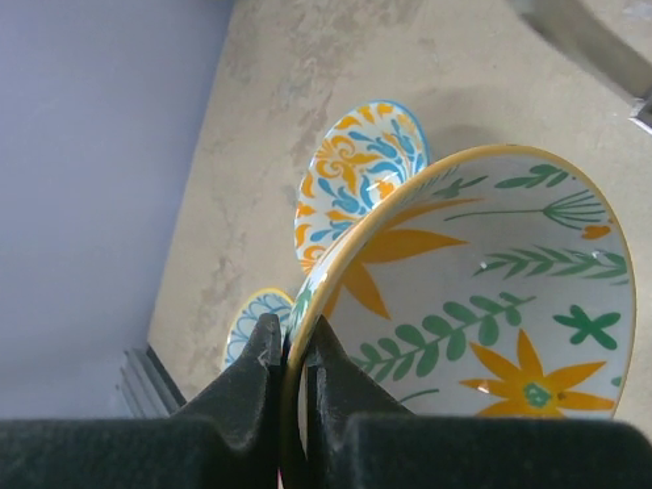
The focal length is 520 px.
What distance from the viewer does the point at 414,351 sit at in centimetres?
16.6

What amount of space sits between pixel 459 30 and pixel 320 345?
295 mm

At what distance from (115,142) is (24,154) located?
112mm

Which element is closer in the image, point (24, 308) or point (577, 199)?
point (577, 199)

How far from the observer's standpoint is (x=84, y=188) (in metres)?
0.676

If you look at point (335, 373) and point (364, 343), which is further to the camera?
point (364, 343)

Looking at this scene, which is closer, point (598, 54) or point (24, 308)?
point (598, 54)

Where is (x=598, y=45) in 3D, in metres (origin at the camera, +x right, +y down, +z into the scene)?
(0.075, -0.055, 0.147)

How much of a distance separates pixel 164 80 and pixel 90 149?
13.7 cm

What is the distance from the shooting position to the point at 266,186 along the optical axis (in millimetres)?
520

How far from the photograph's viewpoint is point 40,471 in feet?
0.101

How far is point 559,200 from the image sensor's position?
0.152m

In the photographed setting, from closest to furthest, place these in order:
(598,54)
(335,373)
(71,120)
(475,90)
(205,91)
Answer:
(335,373), (598,54), (475,90), (71,120), (205,91)

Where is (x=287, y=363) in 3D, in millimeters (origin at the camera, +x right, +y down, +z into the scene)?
(-8, 24, 104)

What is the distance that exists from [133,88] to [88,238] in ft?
0.691

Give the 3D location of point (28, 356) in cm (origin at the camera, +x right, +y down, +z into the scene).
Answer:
(-41.1, 15.5, 68.1)

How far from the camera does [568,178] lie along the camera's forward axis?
146 millimetres

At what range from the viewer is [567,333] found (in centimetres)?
17.0

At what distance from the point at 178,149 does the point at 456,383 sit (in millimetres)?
637

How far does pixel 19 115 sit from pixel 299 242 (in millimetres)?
476

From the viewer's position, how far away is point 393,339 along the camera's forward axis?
163 mm

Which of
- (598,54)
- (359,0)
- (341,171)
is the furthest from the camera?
(359,0)

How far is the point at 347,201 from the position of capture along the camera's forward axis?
1.192ft
